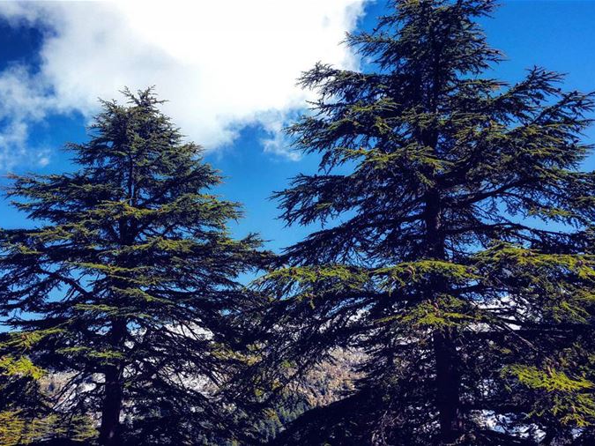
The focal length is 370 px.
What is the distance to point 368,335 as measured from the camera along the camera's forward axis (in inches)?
316

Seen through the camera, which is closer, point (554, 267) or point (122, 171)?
point (554, 267)

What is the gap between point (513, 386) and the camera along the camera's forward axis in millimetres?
6990

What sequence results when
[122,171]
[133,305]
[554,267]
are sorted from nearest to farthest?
[554,267]
[133,305]
[122,171]

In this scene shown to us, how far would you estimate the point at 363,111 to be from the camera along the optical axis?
26.6 feet

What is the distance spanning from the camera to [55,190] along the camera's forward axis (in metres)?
12.1

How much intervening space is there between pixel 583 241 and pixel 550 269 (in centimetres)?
155

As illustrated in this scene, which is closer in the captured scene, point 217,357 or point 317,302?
point 317,302

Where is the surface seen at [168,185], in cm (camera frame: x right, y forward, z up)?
(-452, 1306, 131)

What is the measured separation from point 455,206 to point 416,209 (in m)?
0.86

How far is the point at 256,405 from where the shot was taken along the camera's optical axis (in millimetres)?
10973

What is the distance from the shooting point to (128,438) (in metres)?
10.5

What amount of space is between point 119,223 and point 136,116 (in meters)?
4.04

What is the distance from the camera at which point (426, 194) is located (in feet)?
27.7

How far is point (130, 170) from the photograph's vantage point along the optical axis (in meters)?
13.5

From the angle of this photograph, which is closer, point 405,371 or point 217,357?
point 405,371

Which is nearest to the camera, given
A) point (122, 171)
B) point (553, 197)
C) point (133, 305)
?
point (553, 197)

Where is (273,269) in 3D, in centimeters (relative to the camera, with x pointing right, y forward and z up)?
(-56, 881, -110)

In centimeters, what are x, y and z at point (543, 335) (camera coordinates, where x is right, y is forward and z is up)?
(460, 685, -210)

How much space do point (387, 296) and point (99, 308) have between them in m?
7.19

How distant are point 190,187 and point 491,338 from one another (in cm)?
1043

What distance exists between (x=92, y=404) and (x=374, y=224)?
946 centimetres

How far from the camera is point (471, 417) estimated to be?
27.7ft
